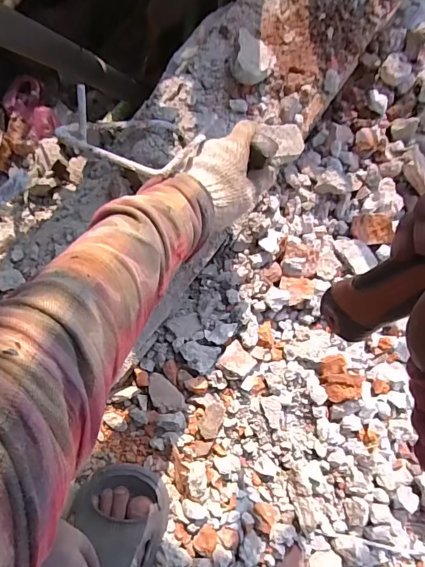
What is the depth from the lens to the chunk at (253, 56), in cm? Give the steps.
Edges: (245, 28), (245, 85)
Real span across the view ~ 7.6 cm
Span in pixels = 85 - 28 = 57 px
Focal length ~ 420 px
Depth = focal length * real span / span in pixels = 420 * 7.6 / 57 = 56.0 cm
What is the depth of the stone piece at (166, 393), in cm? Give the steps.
Edges: (149, 376), (185, 408)
Real span across the view ~ 6.2 cm
Span in pixels = sqrt((185 - 149)**2 + (408 - 376)**2) = 48 px
Depth = focal length * real span / span in pixels = 420 * 6.2 / 48 = 54.2 cm
